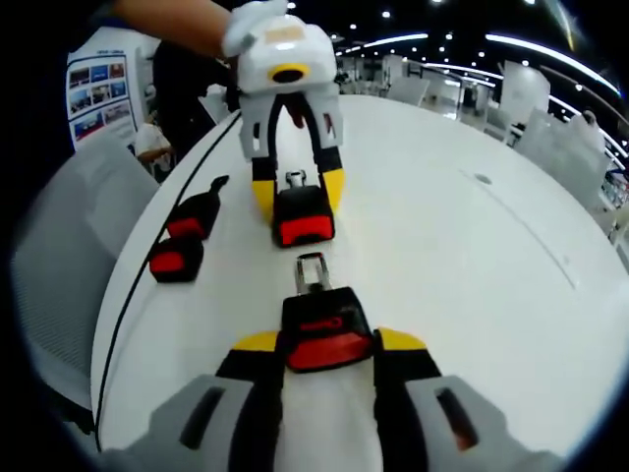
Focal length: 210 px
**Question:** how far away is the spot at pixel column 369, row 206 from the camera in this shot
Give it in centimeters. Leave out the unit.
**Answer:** 22.6

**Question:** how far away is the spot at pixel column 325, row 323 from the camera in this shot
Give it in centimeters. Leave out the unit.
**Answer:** 10.6

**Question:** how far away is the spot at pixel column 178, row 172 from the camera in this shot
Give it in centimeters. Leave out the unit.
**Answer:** 36.6

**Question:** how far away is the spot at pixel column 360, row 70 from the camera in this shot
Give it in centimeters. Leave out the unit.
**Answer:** 421.4

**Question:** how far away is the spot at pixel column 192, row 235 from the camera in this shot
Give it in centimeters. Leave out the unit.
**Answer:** 17.6

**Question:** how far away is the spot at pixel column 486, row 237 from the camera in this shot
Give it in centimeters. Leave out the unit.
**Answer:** 18.1

